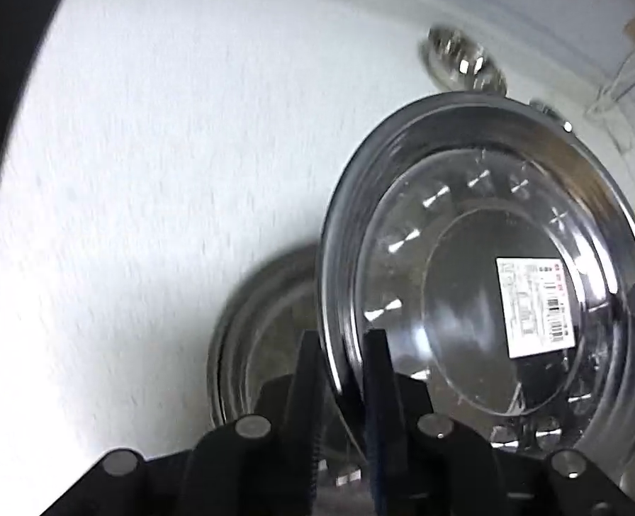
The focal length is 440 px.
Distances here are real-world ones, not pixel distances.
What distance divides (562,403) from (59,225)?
296mm

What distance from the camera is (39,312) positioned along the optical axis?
0.728ft

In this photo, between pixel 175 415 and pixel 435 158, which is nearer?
pixel 435 158

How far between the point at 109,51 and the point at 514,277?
1.175 feet

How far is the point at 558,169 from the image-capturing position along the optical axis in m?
0.179

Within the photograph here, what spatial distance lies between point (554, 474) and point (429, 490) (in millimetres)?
22

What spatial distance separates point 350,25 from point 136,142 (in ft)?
1.073

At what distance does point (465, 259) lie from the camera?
0.504ft

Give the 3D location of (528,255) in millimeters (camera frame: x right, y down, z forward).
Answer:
(87, 0, 166)

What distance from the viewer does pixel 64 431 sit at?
201 mm

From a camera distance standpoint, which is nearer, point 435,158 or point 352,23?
point 435,158

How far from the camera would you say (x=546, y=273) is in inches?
6.63

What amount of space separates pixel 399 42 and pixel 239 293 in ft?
1.366

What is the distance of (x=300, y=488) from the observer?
0.070 metres

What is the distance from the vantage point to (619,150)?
0.754 m

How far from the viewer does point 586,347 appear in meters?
0.168

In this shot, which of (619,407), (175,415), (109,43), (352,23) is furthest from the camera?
(352,23)

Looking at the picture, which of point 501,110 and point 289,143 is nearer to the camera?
point 501,110

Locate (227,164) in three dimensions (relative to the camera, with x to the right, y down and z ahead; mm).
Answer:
(-69, -71, 324)

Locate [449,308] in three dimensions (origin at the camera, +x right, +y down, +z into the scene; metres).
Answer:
(0.045, 0.018, 0.146)

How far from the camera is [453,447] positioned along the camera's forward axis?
2.82 inches

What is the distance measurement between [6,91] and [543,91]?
2.591 feet

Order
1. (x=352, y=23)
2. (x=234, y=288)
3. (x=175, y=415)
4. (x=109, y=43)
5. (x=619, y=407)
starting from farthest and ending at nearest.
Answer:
(x=352, y=23) → (x=109, y=43) → (x=234, y=288) → (x=175, y=415) → (x=619, y=407)
